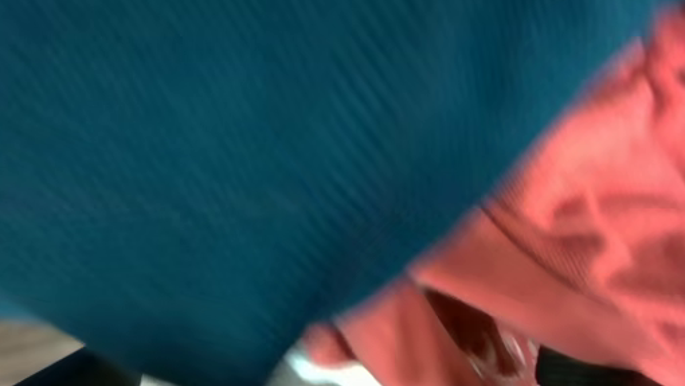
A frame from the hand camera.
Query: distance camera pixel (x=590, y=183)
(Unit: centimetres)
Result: 9 cm
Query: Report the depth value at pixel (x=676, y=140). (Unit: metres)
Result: 0.09 m
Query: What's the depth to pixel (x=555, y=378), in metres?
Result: 0.09 m
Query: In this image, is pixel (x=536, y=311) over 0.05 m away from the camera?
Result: Yes
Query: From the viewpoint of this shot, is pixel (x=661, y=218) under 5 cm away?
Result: No
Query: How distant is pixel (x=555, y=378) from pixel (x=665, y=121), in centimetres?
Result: 6 cm
